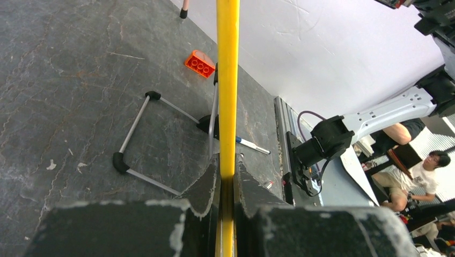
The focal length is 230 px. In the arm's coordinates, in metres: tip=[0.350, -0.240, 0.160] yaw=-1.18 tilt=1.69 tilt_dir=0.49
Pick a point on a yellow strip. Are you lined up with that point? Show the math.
Yellow strip: at (226, 83)
Going straight down, the gripper lands at: (131, 238)
Offset right in the picture ≈ -0.046 m (as if seen from straight overhead; perspective puts the point's pixel right of the landing spot)
Offset up in the picture ≈ -0.032 m (as if seen from straight overhead; perspective puts the point's pixel above the landing spot)
Picture right, in the arm's axes = (cos(yaw), sin(yaw)) = (cos(-1.18), sin(-1.18)) = (0.381, -0.925)
Picture up, in the arm's axes = (-sin(yaw), cos(yaw)) = (0.925, 0.381)
Move = offset right × picture right + offset up × picture up = -0.046 × (0.381, -0.925) + (-0.032) × (0.925, 0.381) = (-0.047, 0.030) m
New position = tip + move = (0.350, -0.240) + (-0.047, 0.030) = (0.303, -0.210) m
Distance to move = √((-0.047)² + 0.030²) = 0.056 m
Lined up (within 0.02 m)? 0.056 ≥ 0.02, so no
